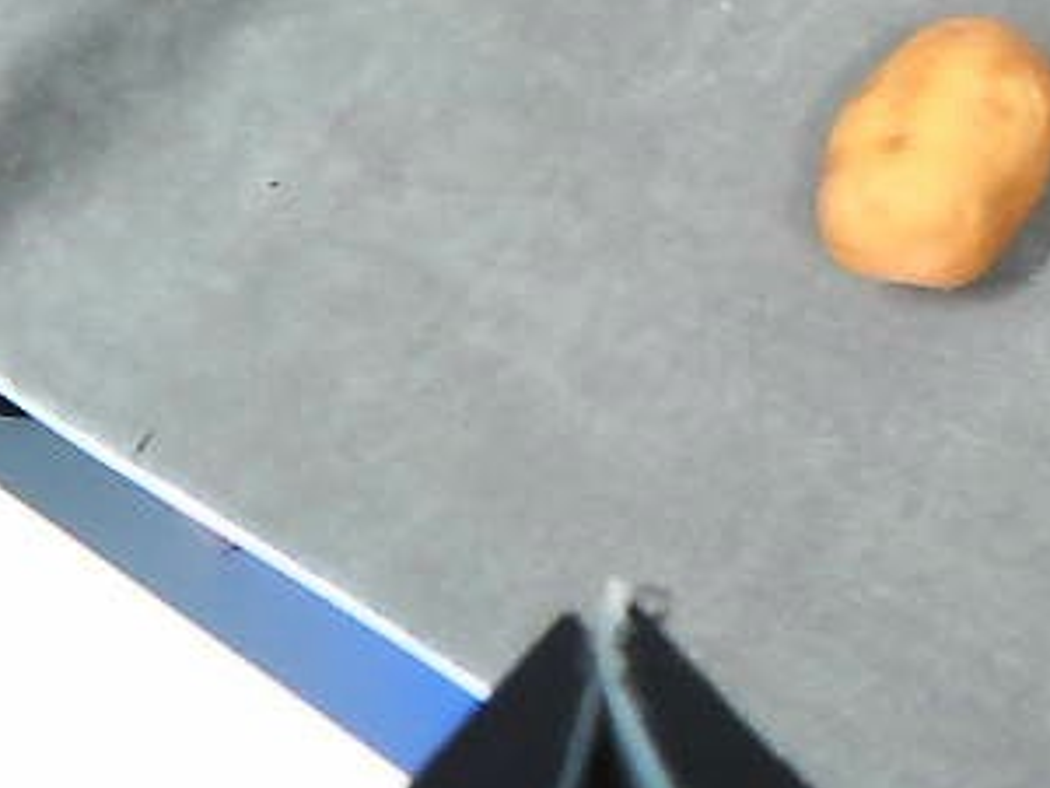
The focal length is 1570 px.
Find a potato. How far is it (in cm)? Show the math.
Pixel: (943, 148)
Endpoints: (859, 272), (1023, 36)
Size in the image = √((1023 − 859)² + (272 − 36)²) = 287 px
Actual size ≈ 8.4 cm
Distance = focal length × actual size / size in the image = 1570 × 8.4 / 287 = 46.0 cm
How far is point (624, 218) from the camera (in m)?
0.53
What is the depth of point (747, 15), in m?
0.56
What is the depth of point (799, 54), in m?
0.54
